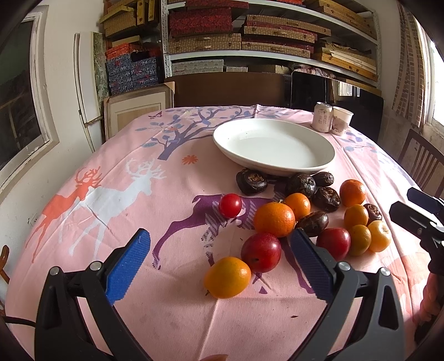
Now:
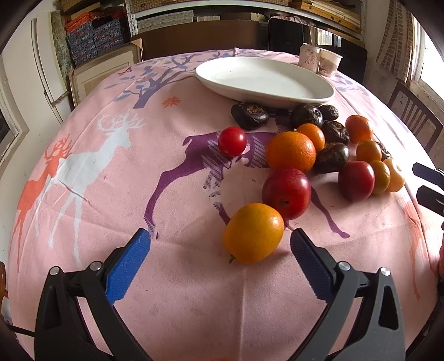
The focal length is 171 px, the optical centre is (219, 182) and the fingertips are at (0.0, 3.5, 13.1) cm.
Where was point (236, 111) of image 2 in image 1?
[239, 178]
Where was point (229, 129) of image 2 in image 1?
[228, 196]
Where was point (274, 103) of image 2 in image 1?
[274, 172]
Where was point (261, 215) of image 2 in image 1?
[232, 266]
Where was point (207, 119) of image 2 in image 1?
[215, 181]
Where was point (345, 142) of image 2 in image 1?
[333, 207]
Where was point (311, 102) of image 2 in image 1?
[307, 171]
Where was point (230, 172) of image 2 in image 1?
[224, 230]
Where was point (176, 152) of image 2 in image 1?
[185, 207]
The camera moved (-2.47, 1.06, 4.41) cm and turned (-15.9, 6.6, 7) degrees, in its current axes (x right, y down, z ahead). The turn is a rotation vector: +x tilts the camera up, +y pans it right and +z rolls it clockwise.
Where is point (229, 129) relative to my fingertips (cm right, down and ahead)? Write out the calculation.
Same point in image 1: (228, 196)
Lens distortion: small
Corrected for the turn = (228, 196) rotated by (15.9, -6.6, -7) degrees = (207, 148)
Shift in x = 207 − 229 = -22 px
Pixels from centre = 207 − 219 = -12 px
Depth = (focal length × move right − pixels from centre × move ahead) / shift = (171 × (-2.47) − (-12) × 4.41) / (-22) = (-422.37 − (-52.92)) / (-22) = -369.45 / (-22) = 16.8 cm
Right of the camera ≈ 1.0 cm
Down from the camera ≈ -5.4 cm
Offset = (right, down, depth) − fingertips = (1.0, -5.4, 16.8) − (0.0, 3.5, 13.1) = (1.0, -8.9, 3.7) cm
Between the fingers? no
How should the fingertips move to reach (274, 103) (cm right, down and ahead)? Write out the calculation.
Same point in image 1: (274, 172)
Lens distortion: too large to triangulate
Depth ≈ 19.2 cm
Right of the camera ≈ 7.0 cm
Down from the camera ≈ -10.1 cm
Offset = (right, down, depth) − fingertips = (7.0, -10.1, 19.2) − (0.0, 3.5, 13.1) = (7.0, -13.6, 6.1) cm
Between the fingers? no
